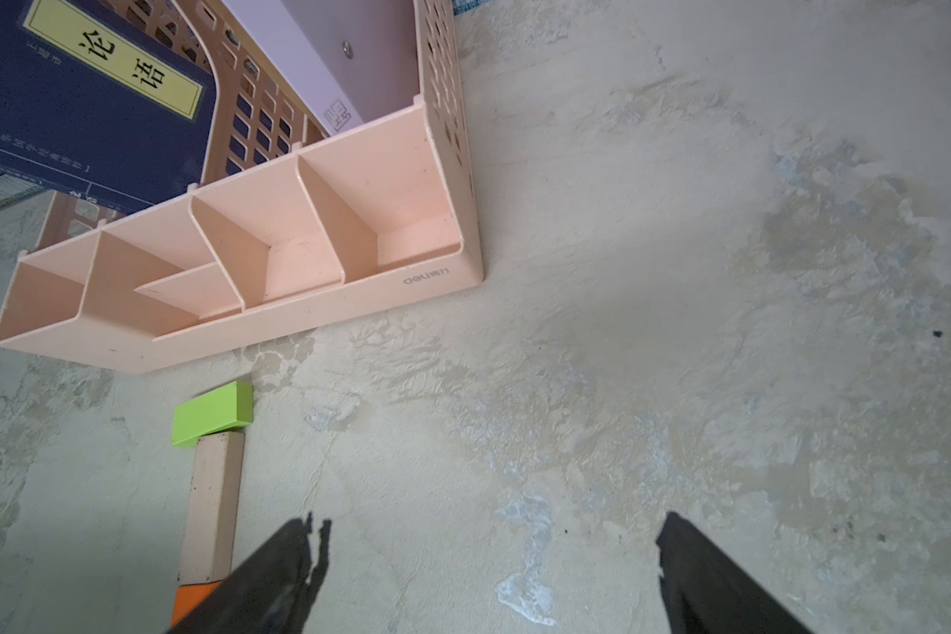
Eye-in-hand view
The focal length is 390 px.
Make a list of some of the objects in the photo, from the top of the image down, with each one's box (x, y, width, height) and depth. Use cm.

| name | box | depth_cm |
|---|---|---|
| green block | [172, 381, 81, 66] | 28.9 |
| beige wooden block | [179, 431, 65, 154] | 26.2 |
| orange block | [171, 581, 50, 45] | 25.3 |

